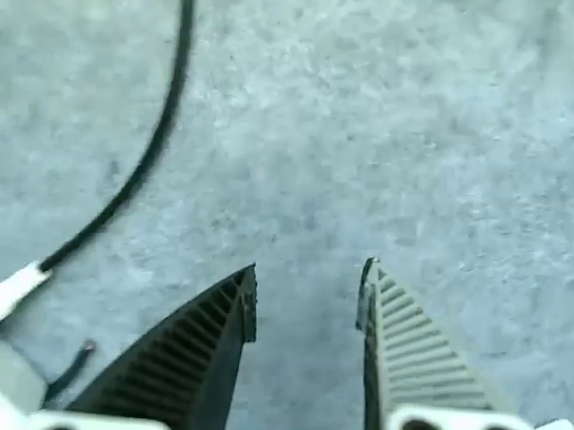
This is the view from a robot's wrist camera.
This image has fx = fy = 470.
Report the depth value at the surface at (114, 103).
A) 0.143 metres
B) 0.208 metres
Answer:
A
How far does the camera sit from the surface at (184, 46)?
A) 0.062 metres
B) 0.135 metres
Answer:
B
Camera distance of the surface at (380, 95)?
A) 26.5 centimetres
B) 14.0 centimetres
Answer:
B
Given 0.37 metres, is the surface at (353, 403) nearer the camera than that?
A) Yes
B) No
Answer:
A
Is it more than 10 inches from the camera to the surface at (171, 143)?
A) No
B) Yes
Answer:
A
